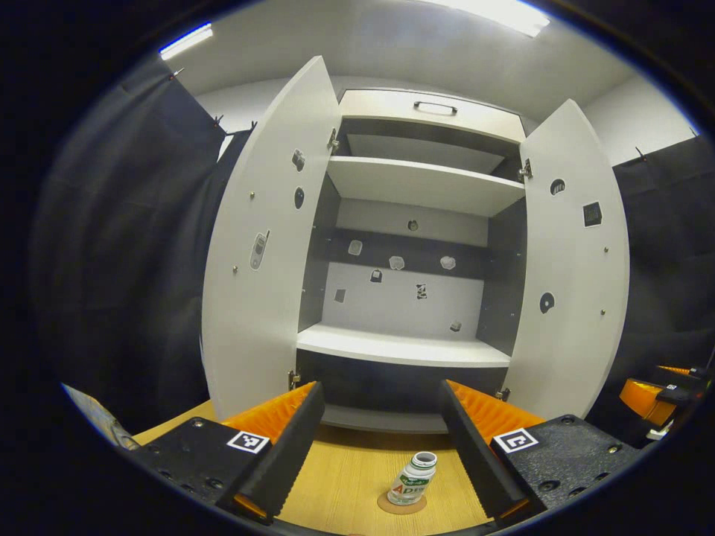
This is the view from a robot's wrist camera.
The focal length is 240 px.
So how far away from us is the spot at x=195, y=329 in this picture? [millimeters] About 819 mm from the camera.
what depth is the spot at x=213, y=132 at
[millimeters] 855 mm, roughly.
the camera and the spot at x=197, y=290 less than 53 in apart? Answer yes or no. Yes.
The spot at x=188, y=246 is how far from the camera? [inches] Somewhere near 32.0 in.
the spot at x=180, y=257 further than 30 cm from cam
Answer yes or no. Yes.
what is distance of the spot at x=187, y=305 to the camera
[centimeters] Looks like 79.2 cm.
